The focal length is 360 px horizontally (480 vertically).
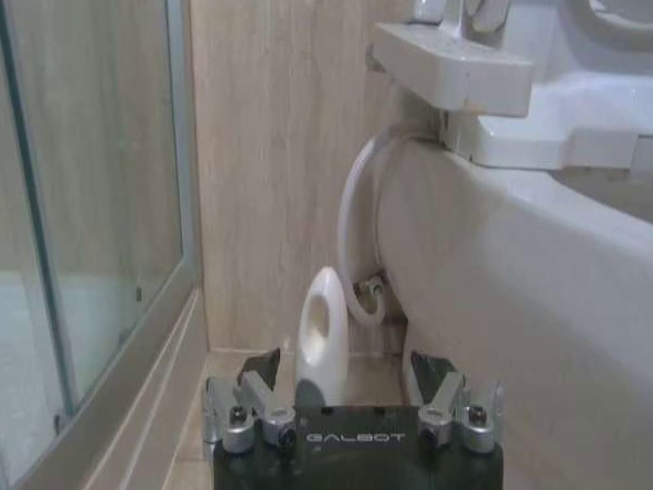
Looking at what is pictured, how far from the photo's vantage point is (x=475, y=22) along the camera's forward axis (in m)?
0.399

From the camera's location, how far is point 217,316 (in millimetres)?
693

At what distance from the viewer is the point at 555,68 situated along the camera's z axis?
1.271 feet

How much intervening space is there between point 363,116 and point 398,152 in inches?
6.85

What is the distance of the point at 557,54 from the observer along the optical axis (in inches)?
15.17

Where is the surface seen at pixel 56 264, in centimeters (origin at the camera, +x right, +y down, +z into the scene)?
(-28.1, 1.5, 37.1)

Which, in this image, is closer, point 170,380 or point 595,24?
point 595,24

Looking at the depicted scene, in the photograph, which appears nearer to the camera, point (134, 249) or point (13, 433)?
point (13, 433)

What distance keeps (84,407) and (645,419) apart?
1.592 feet

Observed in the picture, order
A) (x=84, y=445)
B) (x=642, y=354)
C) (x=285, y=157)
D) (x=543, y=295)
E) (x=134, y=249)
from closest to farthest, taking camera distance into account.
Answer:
(x=642, y=354)
(x=543, y=295)
(x=84, y=445)
(x=134, y=249)
(x=285, y=157)

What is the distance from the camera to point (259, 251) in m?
0.705

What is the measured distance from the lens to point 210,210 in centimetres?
65.7

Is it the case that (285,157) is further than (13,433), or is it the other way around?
(285,157)

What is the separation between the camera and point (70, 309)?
1.278ft

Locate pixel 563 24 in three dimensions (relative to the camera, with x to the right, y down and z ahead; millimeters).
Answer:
(257, -180, 384)

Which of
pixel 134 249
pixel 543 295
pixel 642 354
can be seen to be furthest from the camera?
pixel 134 249

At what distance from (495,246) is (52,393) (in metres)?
0.433

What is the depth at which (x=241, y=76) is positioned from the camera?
0.619 m

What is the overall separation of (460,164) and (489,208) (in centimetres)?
6.2

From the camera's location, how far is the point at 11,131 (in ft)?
0.995

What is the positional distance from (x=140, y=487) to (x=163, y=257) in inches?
10.33

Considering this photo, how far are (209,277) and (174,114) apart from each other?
22.5 cm

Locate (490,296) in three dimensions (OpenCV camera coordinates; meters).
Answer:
(0.147, 0.035, 0.319)
